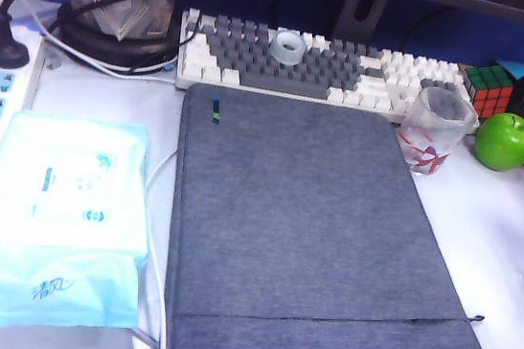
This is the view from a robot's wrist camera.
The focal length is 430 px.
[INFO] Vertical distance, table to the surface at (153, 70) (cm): 0.0
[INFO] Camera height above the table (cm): 33.5
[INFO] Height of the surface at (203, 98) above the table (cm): 2.2
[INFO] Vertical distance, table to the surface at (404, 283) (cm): 2.3
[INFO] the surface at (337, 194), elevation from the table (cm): 2.2
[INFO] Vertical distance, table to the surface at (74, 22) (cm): 3.1
